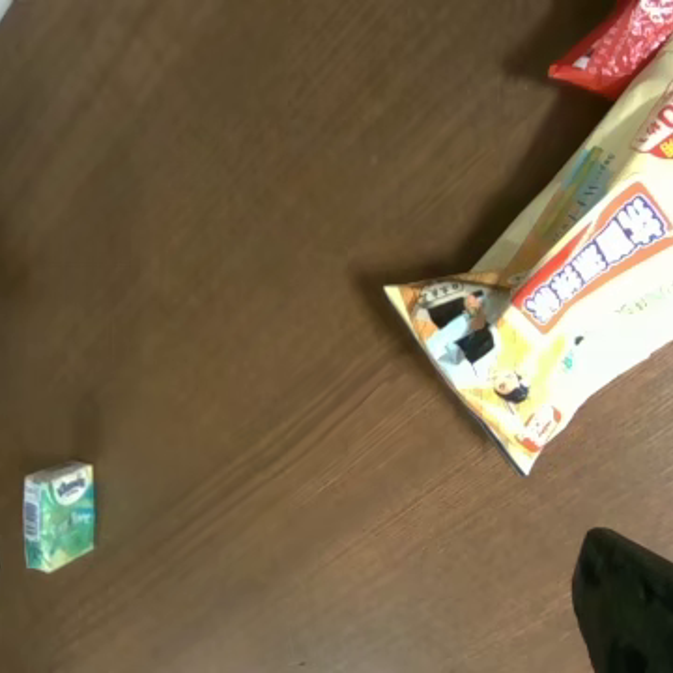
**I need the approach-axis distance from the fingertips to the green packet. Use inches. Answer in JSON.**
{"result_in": 11.7}

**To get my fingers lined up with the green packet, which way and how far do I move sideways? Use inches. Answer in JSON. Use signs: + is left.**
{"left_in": 6.9}

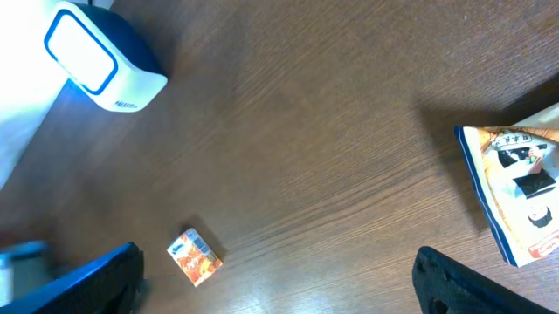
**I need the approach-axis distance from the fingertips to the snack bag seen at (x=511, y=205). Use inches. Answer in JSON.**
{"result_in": 4.4}

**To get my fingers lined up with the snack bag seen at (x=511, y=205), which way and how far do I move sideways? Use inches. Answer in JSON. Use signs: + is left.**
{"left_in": -7.1}

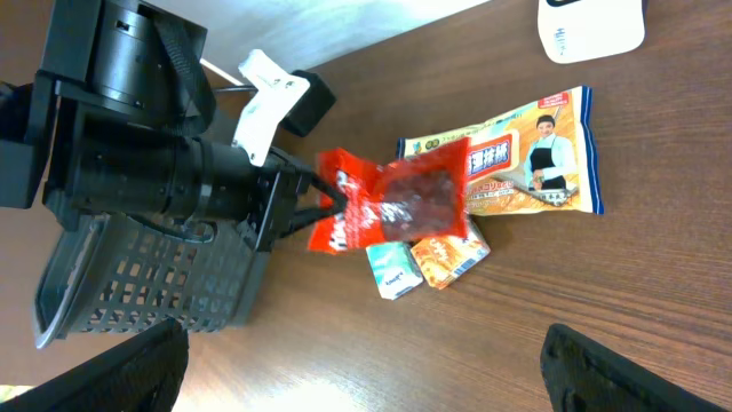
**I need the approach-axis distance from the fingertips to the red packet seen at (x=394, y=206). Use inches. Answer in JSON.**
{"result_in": 8.7}

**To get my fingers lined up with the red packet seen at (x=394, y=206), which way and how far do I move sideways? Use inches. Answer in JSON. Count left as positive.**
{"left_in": -1.0}

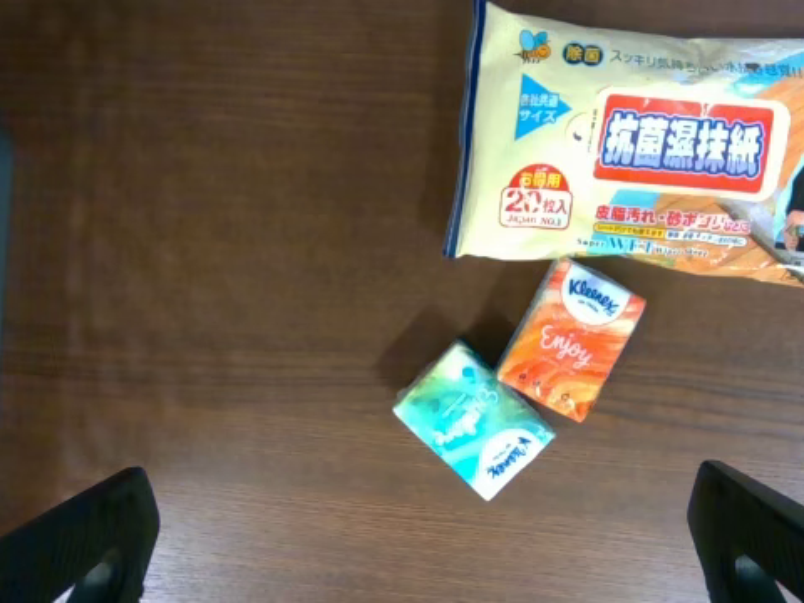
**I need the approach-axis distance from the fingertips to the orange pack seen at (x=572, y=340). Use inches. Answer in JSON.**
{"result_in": 7.1}

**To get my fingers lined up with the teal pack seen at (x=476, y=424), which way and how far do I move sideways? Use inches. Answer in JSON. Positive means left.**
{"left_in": -1.1}

